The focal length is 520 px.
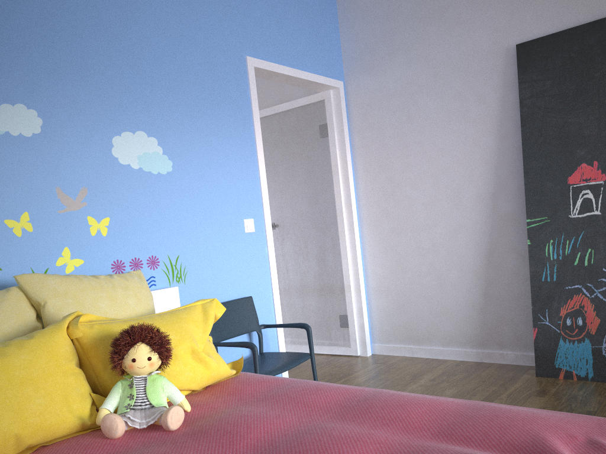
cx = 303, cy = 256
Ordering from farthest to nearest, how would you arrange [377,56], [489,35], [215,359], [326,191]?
[326,191]
[377,56]
[489,35]
[215,359]

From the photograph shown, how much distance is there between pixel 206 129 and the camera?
296cm

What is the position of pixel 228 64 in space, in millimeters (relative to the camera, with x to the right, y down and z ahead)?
(-445, -1136, 3111)

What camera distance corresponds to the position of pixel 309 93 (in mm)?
4272

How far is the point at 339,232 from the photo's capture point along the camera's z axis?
408 centimetres

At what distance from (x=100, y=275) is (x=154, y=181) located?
2.27 ft

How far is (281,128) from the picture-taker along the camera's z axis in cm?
431

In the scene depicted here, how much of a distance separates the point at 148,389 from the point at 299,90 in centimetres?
327

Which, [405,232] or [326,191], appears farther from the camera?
[326,191]

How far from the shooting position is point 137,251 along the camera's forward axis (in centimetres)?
257

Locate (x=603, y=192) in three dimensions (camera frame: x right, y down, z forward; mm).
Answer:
(1666, -352, 2907)

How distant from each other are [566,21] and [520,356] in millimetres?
2055

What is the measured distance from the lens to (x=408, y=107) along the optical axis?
12.2 feet

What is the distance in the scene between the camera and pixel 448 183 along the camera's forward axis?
3.60 m

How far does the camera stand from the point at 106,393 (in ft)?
5.78

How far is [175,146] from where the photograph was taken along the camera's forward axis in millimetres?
2783

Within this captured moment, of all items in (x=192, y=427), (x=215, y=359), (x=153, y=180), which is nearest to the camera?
(x=192, y=427)

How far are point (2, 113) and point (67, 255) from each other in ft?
2.07

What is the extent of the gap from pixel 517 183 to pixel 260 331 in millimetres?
1856

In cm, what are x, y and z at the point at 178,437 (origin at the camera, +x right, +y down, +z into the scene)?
(-36, 52, 151)

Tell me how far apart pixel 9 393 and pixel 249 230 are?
1851 millimetres

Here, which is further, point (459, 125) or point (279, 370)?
point (459, 125)

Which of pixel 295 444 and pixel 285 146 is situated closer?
pixel 295 444
